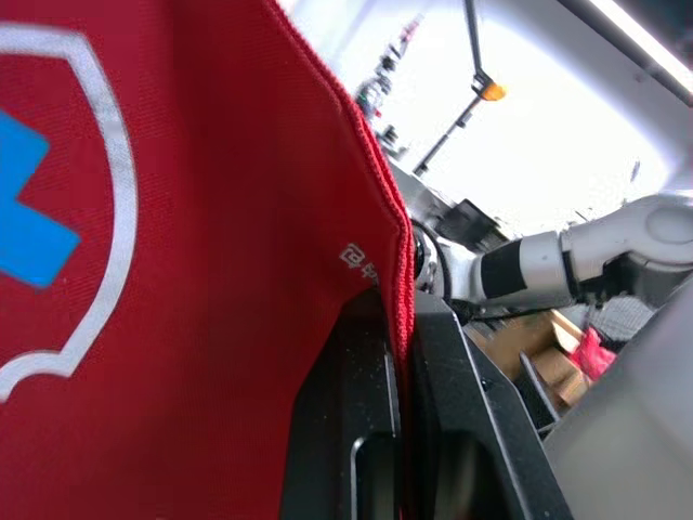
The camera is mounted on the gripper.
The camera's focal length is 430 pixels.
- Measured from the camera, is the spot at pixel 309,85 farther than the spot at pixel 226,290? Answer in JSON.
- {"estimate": false}
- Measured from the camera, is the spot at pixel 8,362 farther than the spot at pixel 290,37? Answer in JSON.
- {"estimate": true}
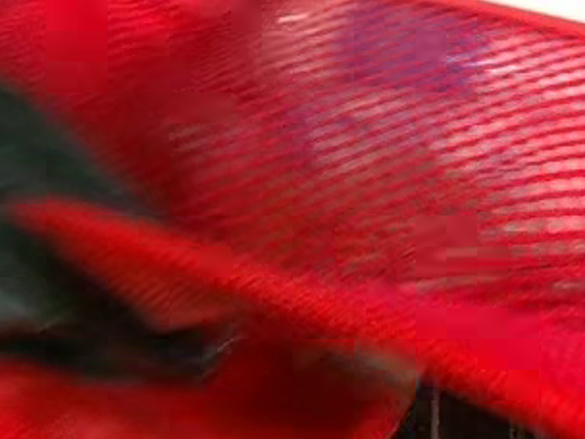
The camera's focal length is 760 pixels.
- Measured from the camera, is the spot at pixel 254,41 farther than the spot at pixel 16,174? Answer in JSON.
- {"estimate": true}
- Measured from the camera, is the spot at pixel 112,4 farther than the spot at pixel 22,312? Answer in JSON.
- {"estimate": true}
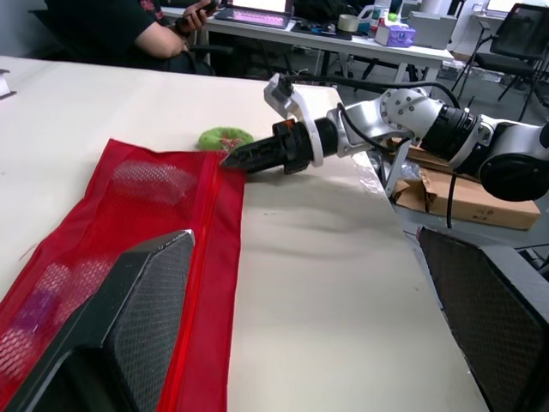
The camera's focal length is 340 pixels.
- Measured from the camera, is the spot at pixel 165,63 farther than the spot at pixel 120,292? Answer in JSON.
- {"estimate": true}
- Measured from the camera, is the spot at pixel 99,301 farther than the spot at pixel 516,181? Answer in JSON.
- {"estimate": false}
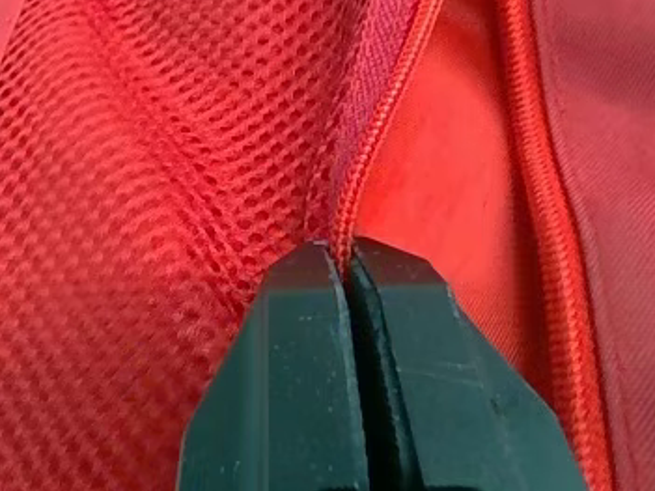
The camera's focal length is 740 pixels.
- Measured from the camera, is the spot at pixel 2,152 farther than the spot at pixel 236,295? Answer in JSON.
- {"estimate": true}
